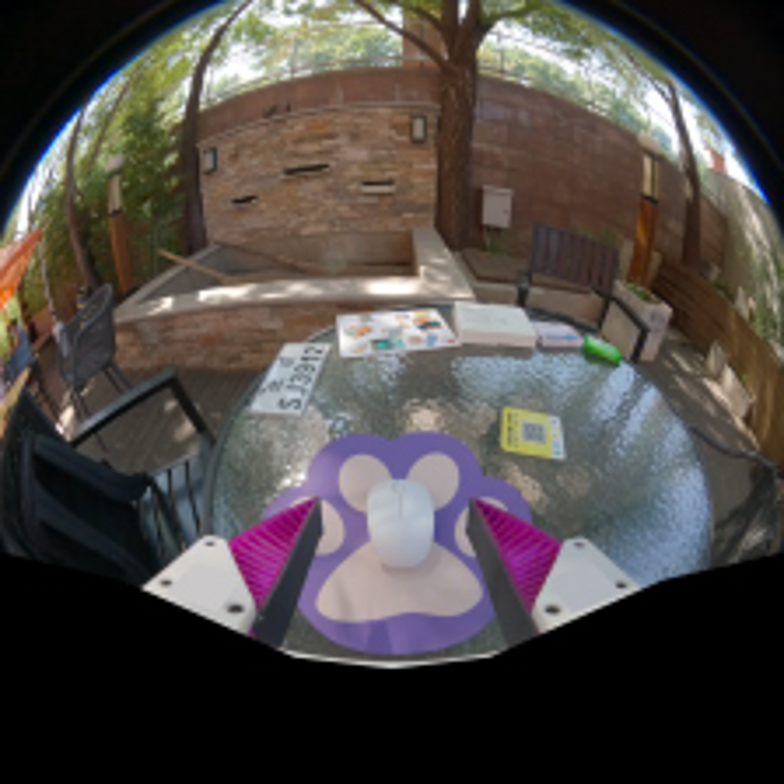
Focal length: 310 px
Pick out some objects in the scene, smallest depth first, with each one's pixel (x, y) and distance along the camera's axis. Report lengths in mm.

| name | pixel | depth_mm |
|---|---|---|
| purple paw mouse pad | [348, 596] | 226 |
| white computer mouse | [400, 519] | 239 |
| yellow QR code card | [523, 432] | 381 |
| green object | [593, 348] | 527 |
| colorful printed booklet | [418, 327] | 584 |
| brown wooden chair | [558, 257] | 1231 |
| white electrical box | [495, 201] | 2620 |

